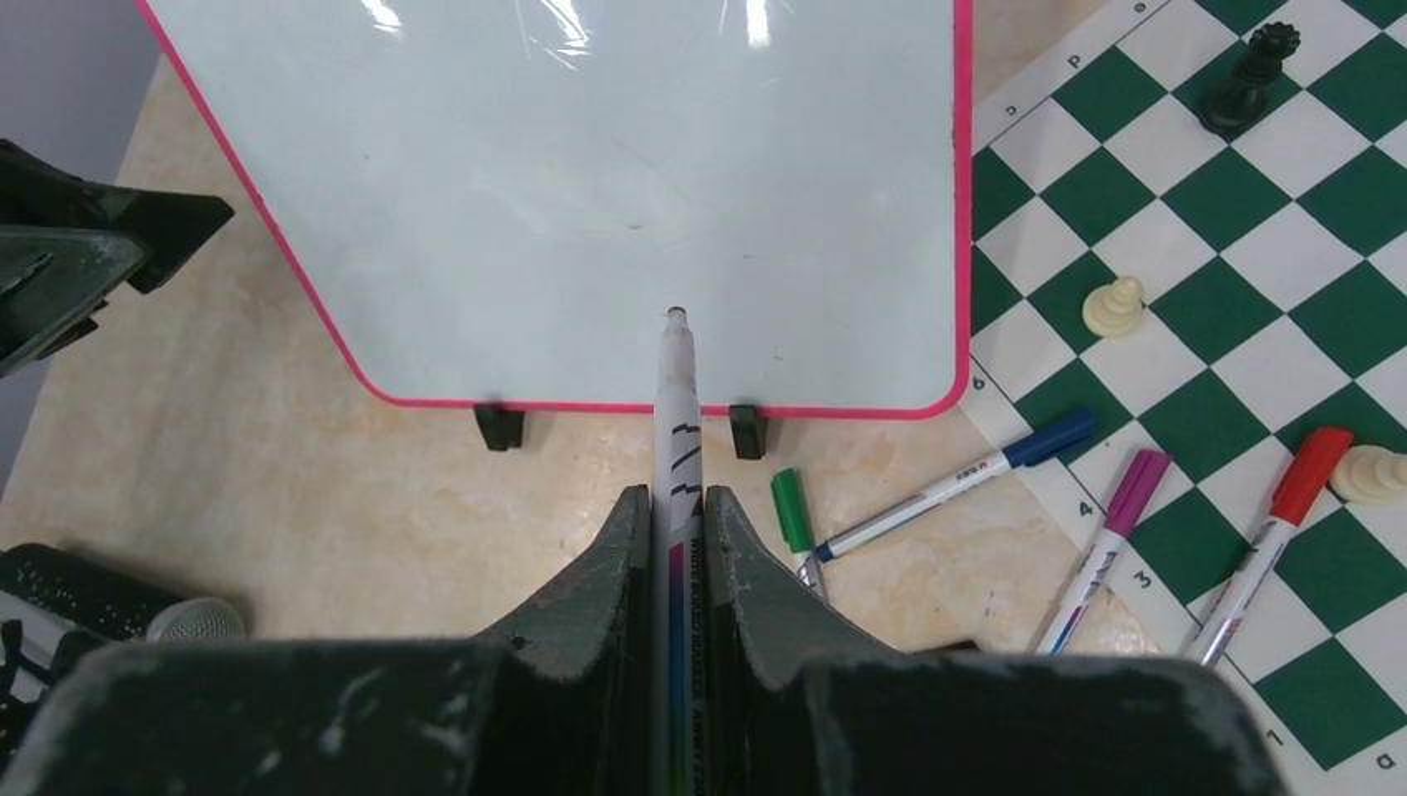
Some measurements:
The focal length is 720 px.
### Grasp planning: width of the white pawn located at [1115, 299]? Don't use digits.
twenty-five millimetres

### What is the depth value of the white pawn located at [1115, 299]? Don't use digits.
three hundred two millimetres

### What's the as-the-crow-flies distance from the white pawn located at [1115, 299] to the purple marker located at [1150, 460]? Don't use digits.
seventy-two millimetres

